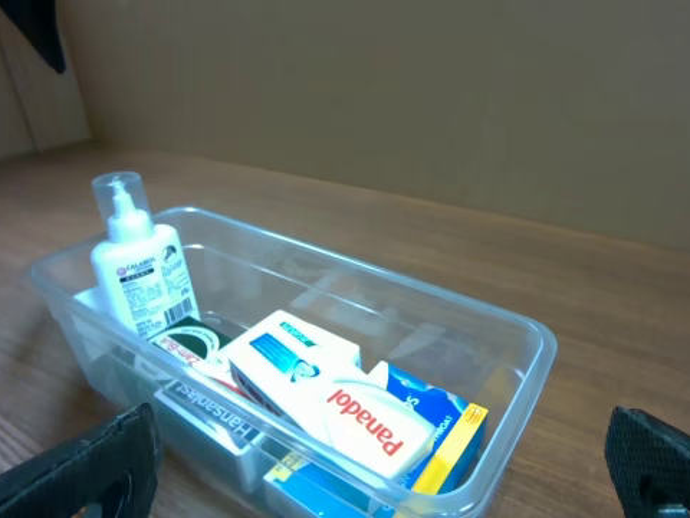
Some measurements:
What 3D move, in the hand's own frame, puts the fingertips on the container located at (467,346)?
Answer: 43 mm right, 96 mm down and 164 mm forward.
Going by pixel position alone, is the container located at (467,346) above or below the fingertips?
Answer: Above.
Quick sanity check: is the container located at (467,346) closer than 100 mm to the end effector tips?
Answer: No.
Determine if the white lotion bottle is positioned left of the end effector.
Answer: Yes.
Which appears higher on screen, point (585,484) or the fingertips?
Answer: The fingertips.
